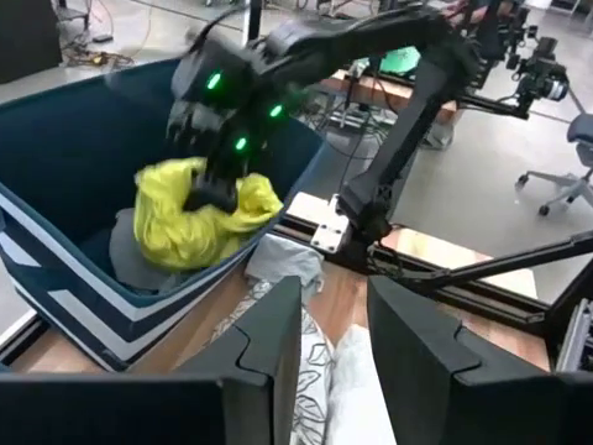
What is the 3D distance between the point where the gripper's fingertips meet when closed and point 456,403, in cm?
5.3

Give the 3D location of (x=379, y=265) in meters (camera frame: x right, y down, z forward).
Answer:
(0.159, 0.081, 0.761)

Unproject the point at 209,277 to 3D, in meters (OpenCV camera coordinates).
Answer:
(-0.091, 0.058, 0.420)

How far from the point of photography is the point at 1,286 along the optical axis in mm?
1635

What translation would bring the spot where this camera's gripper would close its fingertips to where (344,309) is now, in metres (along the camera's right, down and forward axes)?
(0.070, 0.129, 0.573)

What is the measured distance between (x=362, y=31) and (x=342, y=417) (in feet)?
1.496

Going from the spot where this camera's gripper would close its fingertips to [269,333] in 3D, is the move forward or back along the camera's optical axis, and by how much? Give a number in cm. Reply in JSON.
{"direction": "back", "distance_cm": 3.7}

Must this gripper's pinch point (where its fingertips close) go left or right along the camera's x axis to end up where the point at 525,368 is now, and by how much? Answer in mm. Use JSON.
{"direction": "right", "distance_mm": 23}

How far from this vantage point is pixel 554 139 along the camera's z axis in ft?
12.670

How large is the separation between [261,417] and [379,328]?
4.4 cm

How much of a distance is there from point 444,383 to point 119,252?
2.025ft

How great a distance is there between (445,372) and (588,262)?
2.405ft

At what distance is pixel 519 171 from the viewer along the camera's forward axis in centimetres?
321.6

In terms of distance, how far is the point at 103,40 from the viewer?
11.595 feet

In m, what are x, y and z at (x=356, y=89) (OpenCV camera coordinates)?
(0.258, -0.573, 1.725)

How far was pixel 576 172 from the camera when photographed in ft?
10.878

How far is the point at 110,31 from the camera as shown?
12.032 ft

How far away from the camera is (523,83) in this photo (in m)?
1.667

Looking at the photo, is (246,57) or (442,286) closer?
(246,57)

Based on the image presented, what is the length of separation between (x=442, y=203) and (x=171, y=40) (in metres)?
2.850

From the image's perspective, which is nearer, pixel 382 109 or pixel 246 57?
pixel 246 57

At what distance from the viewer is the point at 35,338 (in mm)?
548

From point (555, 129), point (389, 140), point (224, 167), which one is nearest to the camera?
point (224, 167)

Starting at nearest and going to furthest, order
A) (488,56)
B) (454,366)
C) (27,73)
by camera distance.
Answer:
(454,366)
(488,56)
(27,73)

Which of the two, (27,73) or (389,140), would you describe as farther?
(27,73)

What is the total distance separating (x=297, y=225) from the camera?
821 millimetres

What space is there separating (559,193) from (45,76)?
4012 mm
